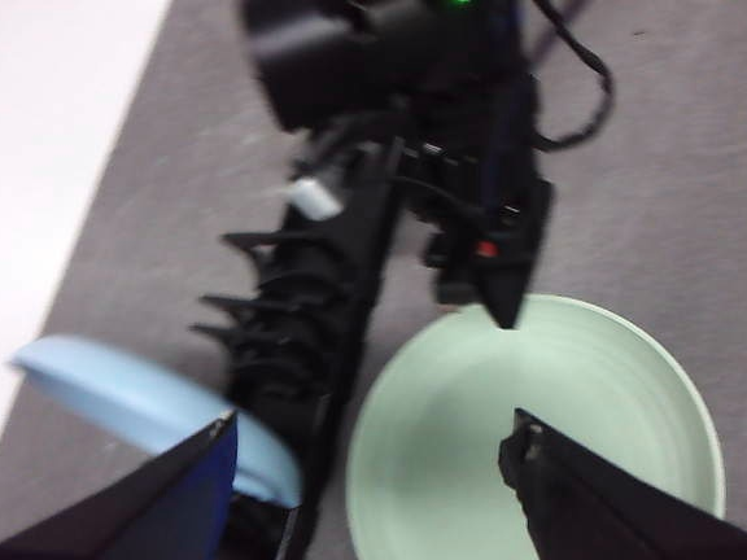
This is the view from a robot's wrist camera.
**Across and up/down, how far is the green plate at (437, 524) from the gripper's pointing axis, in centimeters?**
Move the gripper 4.0 centimeters to the right and 19.3 centimeters down.

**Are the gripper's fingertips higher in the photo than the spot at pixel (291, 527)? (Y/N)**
Y.

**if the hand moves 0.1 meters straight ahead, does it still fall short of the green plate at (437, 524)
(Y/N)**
Y.

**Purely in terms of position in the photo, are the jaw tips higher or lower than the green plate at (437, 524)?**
In the photo, the jaw tips appear higher than the green plate at (437, 524).

